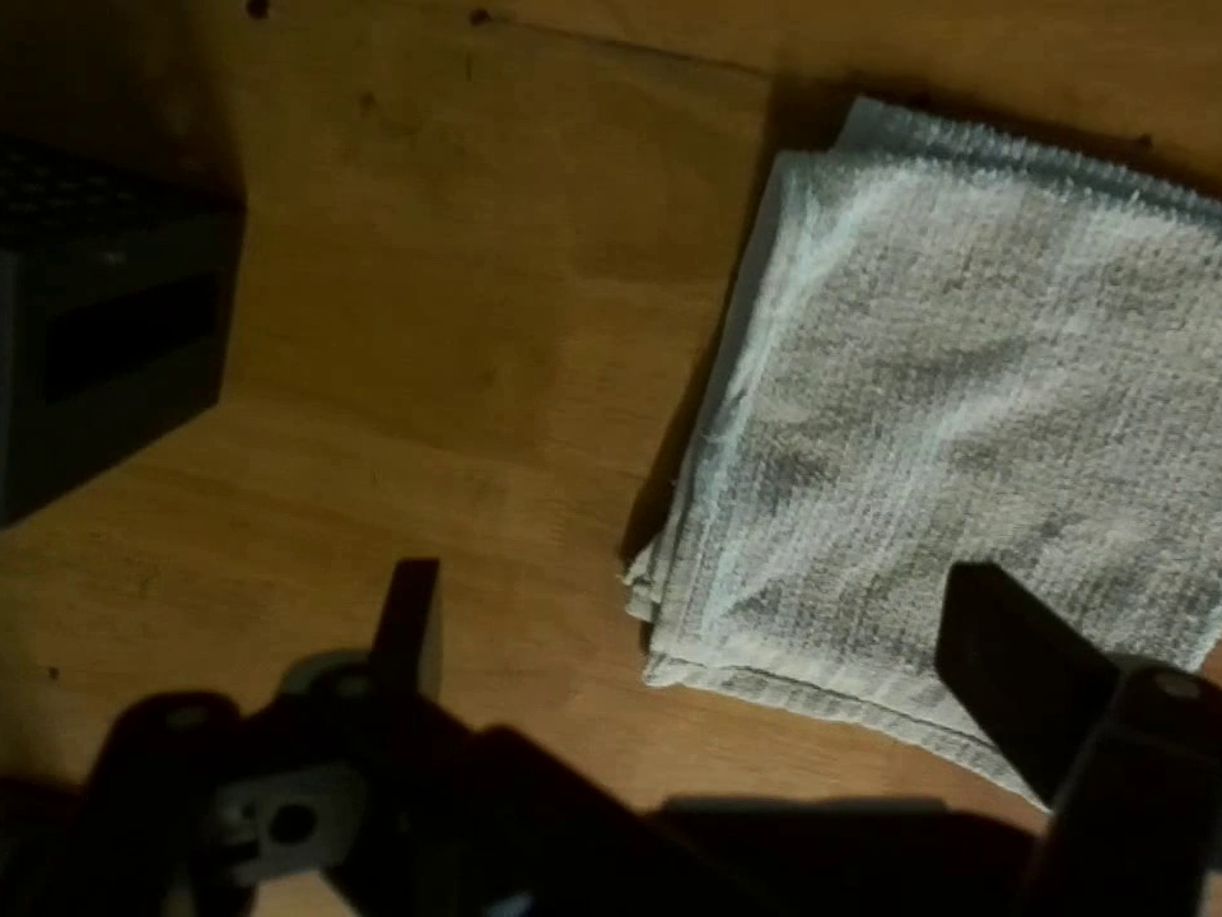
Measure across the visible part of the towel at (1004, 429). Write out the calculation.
Physical span ~ 21.5 cm
Edges: (895, 736), (1100, 162)
Span in pixels = sqrt((1100 - 895)**2 + (736 - 162)**2) = 610 px
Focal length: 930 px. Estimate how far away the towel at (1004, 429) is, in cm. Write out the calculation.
Depth = focal length * physical span / span in pixels = 930 * 21.5 / 610 = 32.8 cm
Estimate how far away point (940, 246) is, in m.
0.300
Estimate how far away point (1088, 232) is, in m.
0.291
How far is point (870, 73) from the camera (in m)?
0.297
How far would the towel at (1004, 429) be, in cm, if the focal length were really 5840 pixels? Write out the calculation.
Depth = focal length * physical span / span in pixels = 5840 * 21.5 / 610 = 205.8 cm
